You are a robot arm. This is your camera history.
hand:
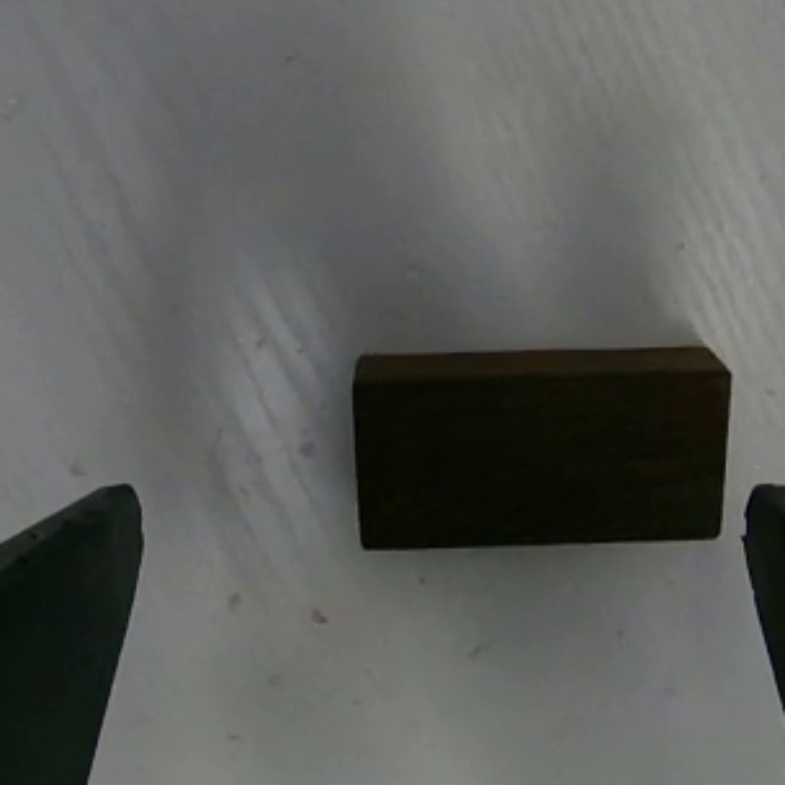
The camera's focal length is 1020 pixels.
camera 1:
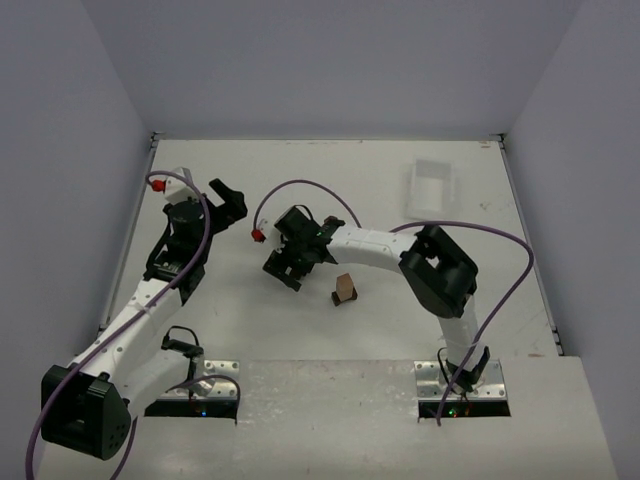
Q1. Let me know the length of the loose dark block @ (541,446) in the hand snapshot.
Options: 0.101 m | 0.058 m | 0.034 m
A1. 0.058 m

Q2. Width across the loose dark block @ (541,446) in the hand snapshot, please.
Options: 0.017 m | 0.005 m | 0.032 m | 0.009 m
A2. 0.032 m

